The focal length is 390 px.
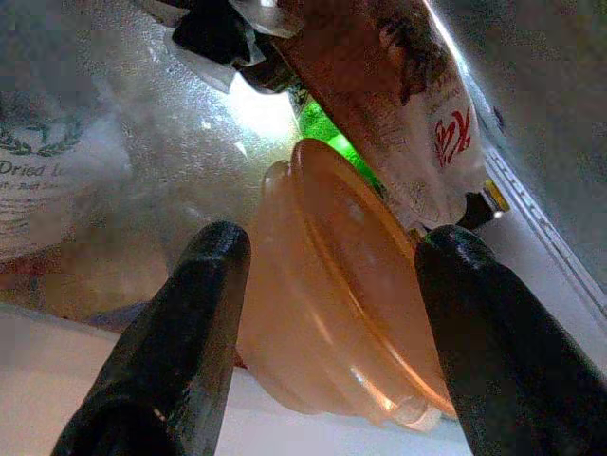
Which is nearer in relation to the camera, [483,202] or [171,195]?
[171,195]

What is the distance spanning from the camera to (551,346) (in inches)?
2.40

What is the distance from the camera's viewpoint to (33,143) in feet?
0.403

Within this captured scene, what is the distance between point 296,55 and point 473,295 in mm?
190

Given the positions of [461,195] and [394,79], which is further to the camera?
[461,195]

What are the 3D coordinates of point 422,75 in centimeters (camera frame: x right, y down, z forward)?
(6.7, -8.8, 22.6)

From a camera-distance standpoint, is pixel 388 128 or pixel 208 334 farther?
pixel 388 128

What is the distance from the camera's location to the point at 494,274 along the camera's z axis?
0.248 feet

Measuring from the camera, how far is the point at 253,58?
217 mm

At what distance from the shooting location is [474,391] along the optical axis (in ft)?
0.234

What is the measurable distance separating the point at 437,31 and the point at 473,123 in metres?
0.087

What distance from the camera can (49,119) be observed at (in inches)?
5.08

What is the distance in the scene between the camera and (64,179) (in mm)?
143

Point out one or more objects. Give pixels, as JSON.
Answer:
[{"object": "tub", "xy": [332, 304]}]

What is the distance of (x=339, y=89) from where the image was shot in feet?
0.751

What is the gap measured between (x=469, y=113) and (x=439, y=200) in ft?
0.263

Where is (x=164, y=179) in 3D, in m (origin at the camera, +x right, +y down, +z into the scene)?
(-0.081, -0.026, 0.217)

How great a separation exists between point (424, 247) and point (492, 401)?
4.1cm
